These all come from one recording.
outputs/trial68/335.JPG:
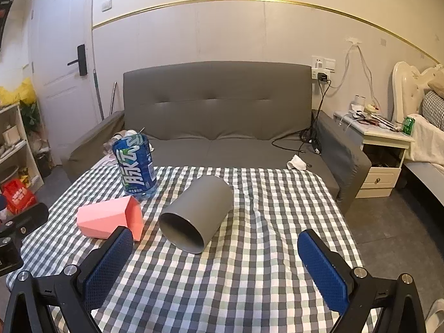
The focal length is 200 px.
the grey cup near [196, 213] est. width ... 6.6 centimeters
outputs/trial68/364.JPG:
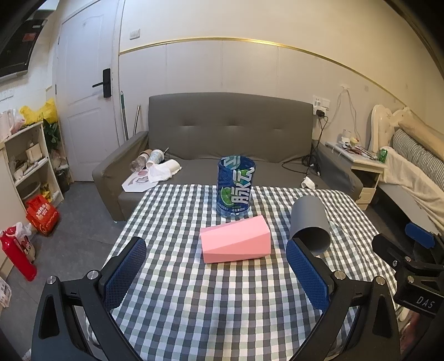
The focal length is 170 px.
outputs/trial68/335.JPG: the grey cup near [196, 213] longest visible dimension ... 11.6 centimeters
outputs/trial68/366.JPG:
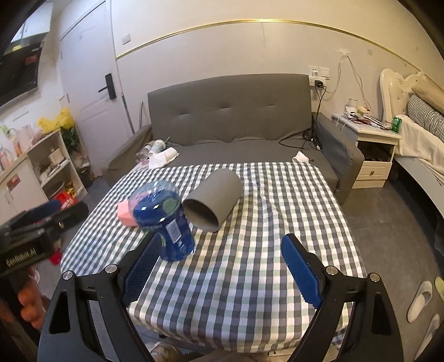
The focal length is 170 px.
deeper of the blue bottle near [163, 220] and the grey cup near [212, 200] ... the grey cup
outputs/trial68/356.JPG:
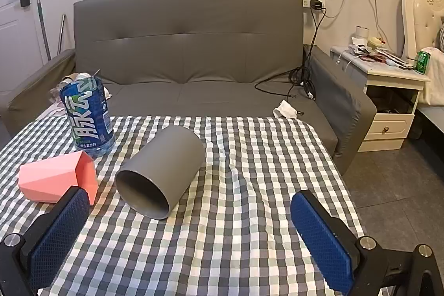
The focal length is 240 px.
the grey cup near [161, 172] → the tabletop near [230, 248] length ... 10.7 centimeters
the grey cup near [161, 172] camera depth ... 23.5 centimeters
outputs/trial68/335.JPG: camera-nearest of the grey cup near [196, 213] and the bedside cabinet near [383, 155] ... the grey cup
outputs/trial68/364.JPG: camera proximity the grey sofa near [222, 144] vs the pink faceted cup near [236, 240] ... the pink faceted cup
